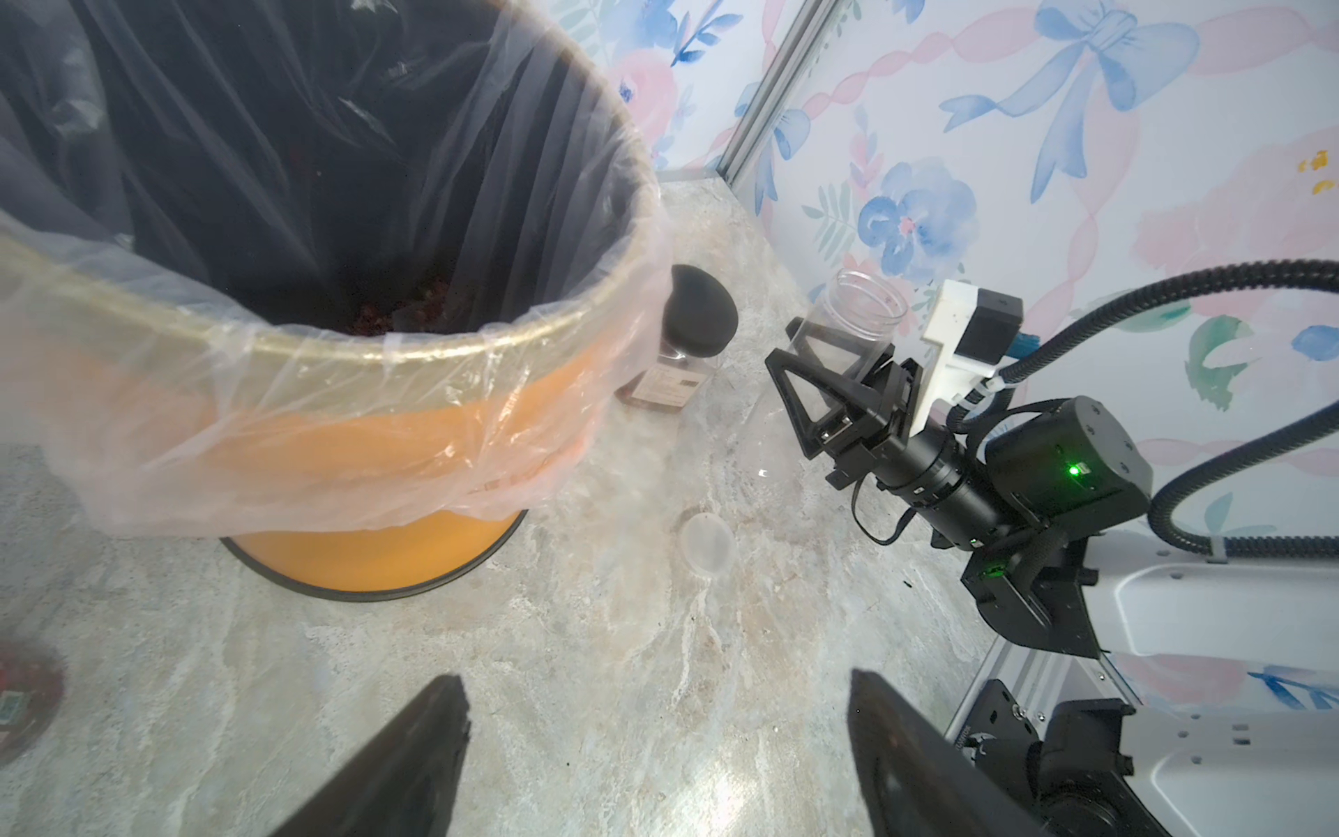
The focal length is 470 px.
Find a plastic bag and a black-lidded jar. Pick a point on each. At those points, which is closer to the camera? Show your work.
Plastic bag: at (337, 169), depth ≈ 27.7 cm
Black-lidded jar: at (699, 323), depth ≈ 40.4 cm
Comparison: 27.7 < 40.4
Closer to the camera: plastic bag
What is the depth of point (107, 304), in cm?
10.1
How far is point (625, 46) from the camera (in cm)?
51.9
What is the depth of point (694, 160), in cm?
73.4
